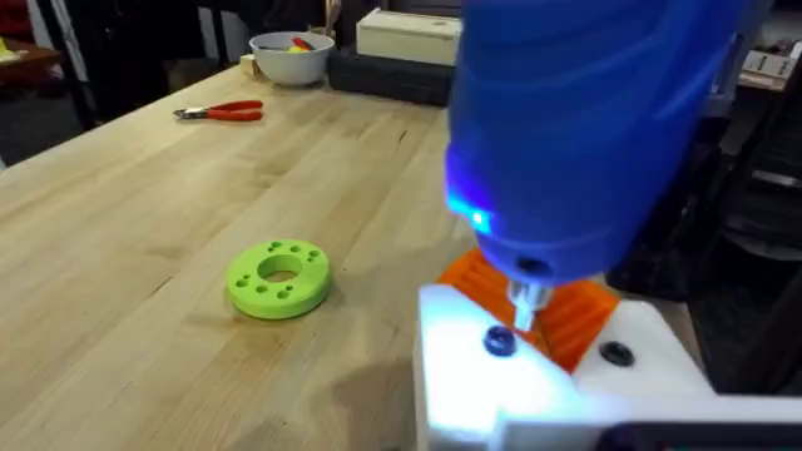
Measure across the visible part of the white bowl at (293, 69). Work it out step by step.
True size ≈ 12.2 cm
Edge pixels: (256, 58), (326, 58)
Apparent size = 326 - 256 = 70 px
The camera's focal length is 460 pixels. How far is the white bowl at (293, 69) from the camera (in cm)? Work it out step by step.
Distance from the camera = focal length · true size / apparent size = 460 · 12.2 / 70 = 80.2 cm
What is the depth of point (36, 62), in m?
1.30
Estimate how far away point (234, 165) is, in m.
0.59
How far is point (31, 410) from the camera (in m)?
0.30
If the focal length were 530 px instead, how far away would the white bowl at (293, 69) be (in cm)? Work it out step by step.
Distance from the camera = focal length · true size / apparent size = 530 · 12.2 / 70 = 92.4 cm
